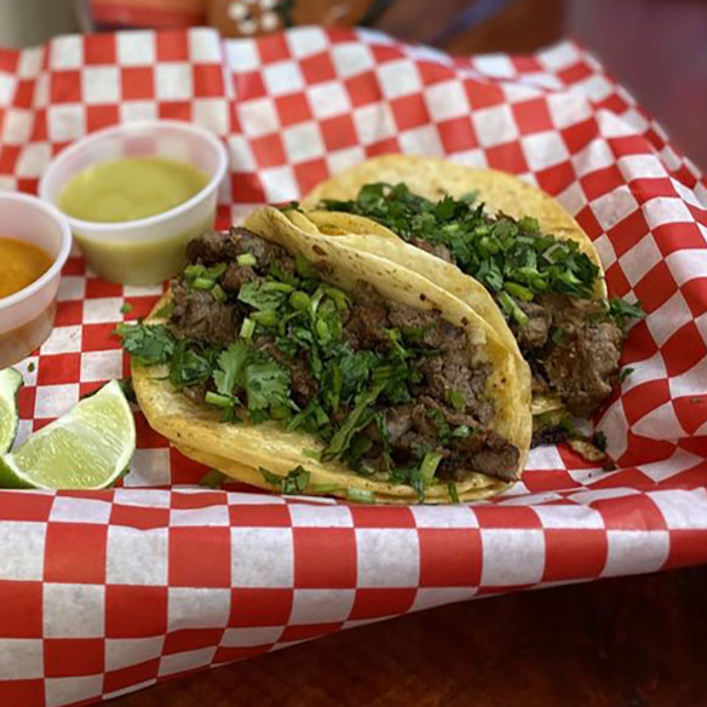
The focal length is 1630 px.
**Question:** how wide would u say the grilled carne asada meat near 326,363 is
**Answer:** 4.2 cm

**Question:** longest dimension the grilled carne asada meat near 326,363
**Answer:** 10.6 cm

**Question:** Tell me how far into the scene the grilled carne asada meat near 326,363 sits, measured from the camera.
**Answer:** 45.0 cm

